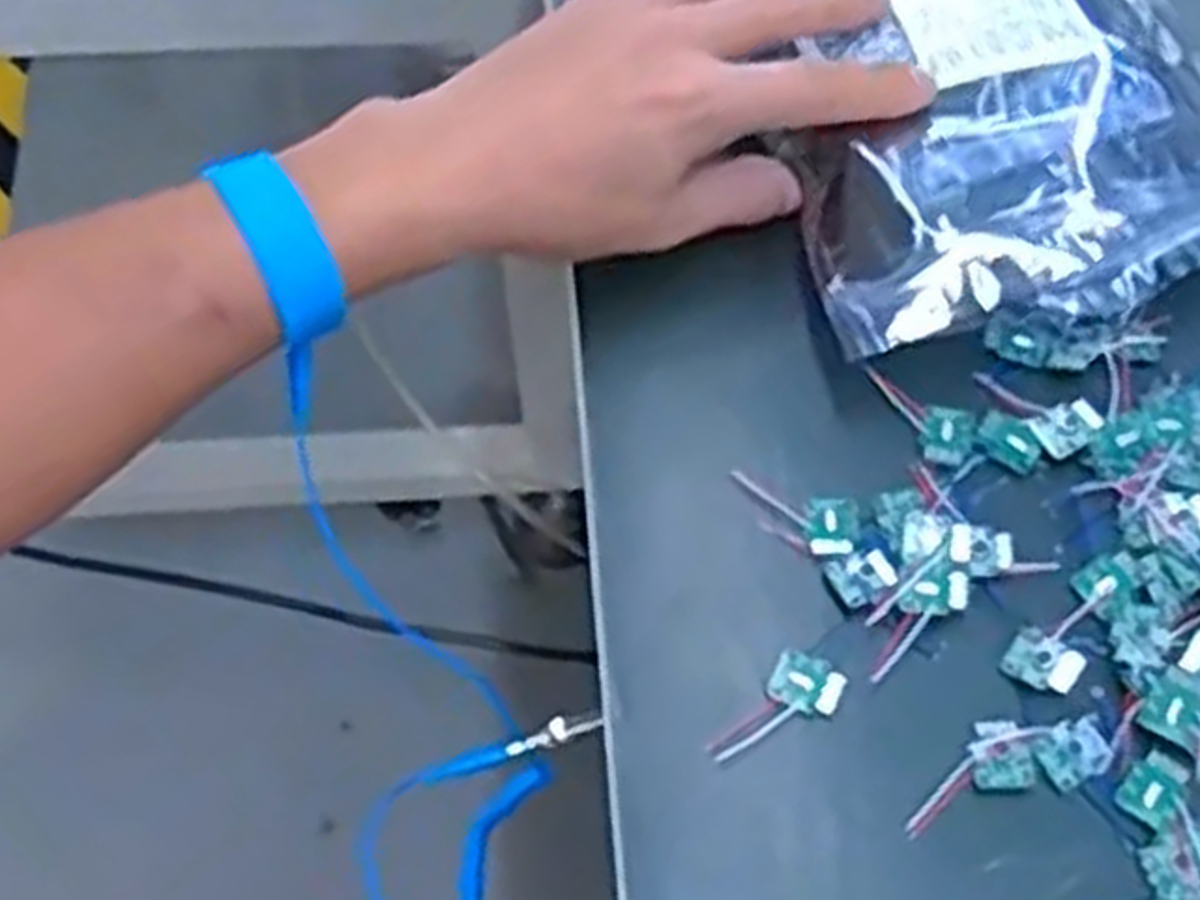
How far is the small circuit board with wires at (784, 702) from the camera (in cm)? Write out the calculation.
Edge pixels: (804, 652), (717, 764)
Real span ≈ 4.1 cm
Span in pixels = √((804 - 717)² + (764 - 652)²) = 142 px
Focal length ≈ 1480 px
Depth = focal length × real span / span in pixels = 1480 × 4.1 / 142 = 42.7 cm
